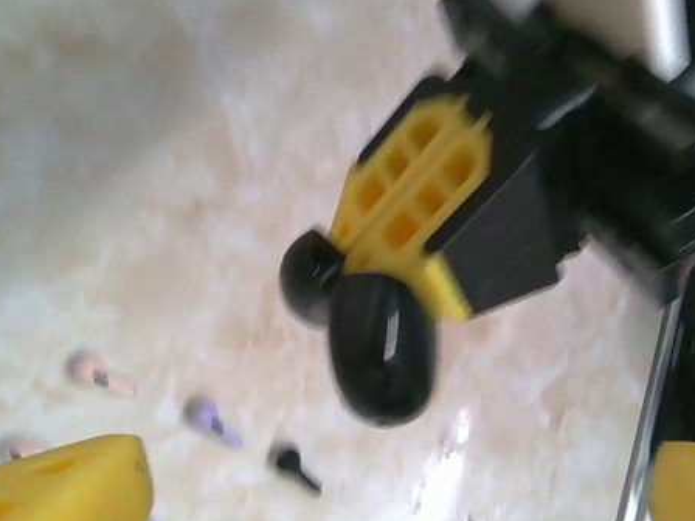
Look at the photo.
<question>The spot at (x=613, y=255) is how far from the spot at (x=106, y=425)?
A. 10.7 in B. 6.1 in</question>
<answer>A</answer>
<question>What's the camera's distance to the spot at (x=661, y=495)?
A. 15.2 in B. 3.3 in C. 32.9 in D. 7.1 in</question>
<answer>B</answer>
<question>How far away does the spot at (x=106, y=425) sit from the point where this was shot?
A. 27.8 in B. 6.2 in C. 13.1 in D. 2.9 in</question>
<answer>C</answer>
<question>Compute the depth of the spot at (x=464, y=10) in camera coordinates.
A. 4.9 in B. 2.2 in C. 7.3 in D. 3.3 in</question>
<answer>C</answer>
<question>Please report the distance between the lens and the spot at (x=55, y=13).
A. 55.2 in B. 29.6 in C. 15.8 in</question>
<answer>C</answer>
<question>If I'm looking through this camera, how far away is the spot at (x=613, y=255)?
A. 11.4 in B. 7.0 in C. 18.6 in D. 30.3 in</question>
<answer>B</answer>
